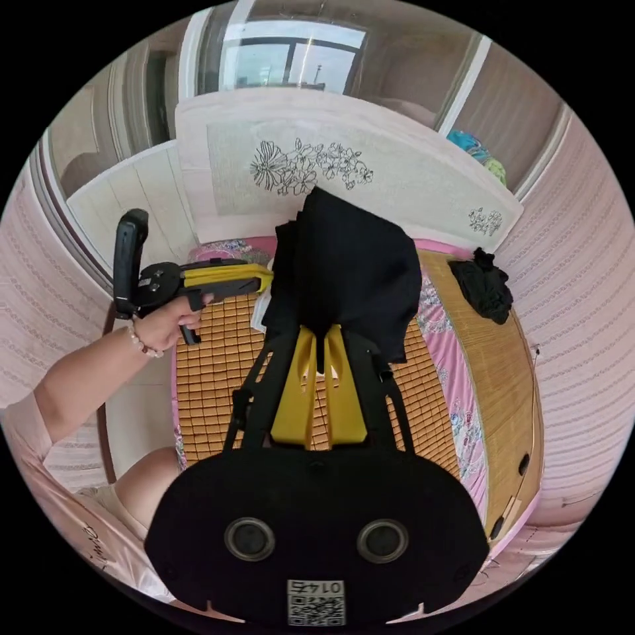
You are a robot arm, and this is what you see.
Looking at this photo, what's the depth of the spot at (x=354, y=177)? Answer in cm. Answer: approx. 45.2 cm
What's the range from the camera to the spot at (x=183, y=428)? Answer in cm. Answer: approx. 32.9 cm
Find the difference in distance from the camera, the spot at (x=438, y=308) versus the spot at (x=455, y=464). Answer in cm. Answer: approx. 25.5 cm
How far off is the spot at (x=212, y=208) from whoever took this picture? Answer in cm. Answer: approx. 45.0 cm
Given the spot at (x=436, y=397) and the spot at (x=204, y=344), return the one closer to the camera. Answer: the spot at (x=204, y=344)
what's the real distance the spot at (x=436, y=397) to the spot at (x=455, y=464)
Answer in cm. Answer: approx. 26.5 cm
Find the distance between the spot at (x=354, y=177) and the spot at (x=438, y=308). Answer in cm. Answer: approx. 58.0 cm
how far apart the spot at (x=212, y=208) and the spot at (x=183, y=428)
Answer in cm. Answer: approx. 61.8 cm
